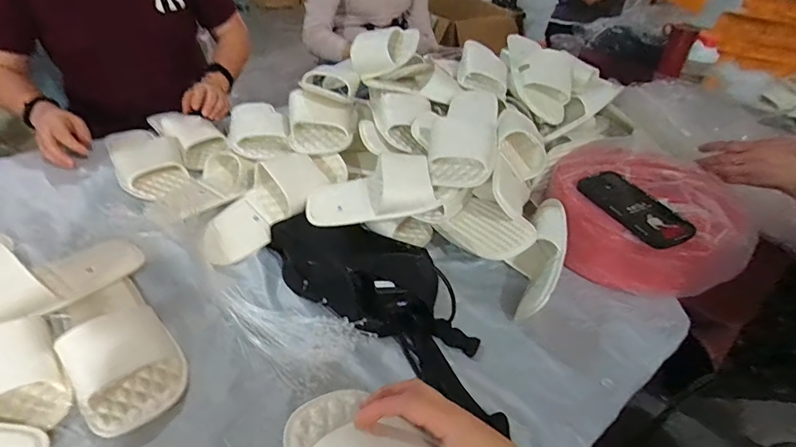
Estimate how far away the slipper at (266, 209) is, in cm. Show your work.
Edges: (207, 261), (338, 154)
Actual size across the line of sight ≈ 27.0 cm
Apparent size = √((338 − 207)² + (261 − 154)²) = 169 px
Focal length ≈ 440 px
Depth = focal length × actual size ÷ apparent size = 440 × 27.0 ÷ 169 = 70.3 cm
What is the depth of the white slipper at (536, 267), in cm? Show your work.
Edges: (567, 223), (514, 317)
Actual size across the line of sight ≈ 16.4 cm
Apparent size = √((567 − 514)² + (317 − 223)²) = 108 px
Depth = focal length × actual size ÷ apparent size = 440 × 16.4 ÷ 108 = 66.8 cm
